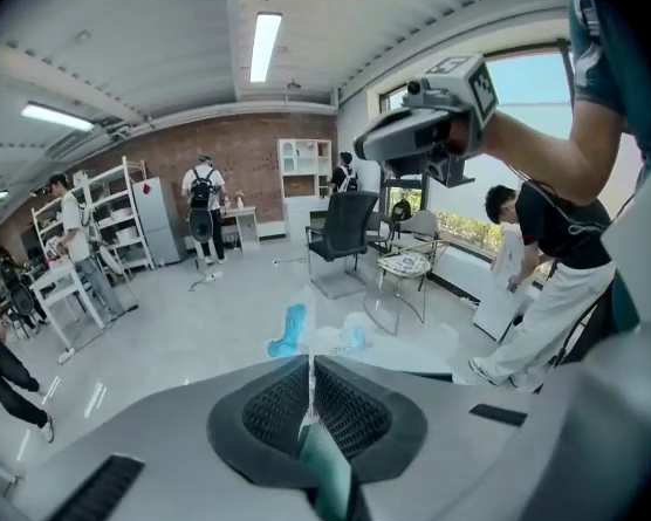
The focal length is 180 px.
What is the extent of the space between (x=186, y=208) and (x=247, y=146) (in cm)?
198.1

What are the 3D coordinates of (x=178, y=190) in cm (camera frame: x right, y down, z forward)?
(-323.9, -163.0, 306.4)

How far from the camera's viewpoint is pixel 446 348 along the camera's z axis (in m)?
1.321

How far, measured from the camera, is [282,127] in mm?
3480

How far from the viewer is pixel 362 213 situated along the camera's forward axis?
1.819 m

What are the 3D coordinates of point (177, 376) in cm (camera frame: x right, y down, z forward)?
(-116.8, 92.5, 96.2)

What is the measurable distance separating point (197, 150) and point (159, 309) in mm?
3379

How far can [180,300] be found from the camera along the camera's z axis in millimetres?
1864

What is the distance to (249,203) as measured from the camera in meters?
3.876

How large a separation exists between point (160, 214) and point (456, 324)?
4.817 meters

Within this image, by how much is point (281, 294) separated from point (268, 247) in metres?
1.872

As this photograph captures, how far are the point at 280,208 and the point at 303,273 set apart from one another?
92.93 inches

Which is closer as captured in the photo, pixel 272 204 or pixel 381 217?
pixel 381 217

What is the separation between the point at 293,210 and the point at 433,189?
269.3 centimetres

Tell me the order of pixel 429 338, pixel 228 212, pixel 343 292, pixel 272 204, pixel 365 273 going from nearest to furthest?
pixel 429 338
pixel 343 292
pixel 365 273
pixel 228 212
pixel 272 204

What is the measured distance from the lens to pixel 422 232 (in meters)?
2.280

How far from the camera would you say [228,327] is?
59.62 inches

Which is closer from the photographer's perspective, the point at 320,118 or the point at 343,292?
the point at 343,292

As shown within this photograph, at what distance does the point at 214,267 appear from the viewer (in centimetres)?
275.9

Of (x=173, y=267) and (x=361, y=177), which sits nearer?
(x=173, y=267)

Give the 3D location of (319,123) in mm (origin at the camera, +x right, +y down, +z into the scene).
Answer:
(-100, -3340, 3723)

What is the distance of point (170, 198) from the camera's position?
2.761 meters

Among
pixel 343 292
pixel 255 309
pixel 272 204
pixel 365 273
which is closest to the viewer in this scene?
pixel 255 309
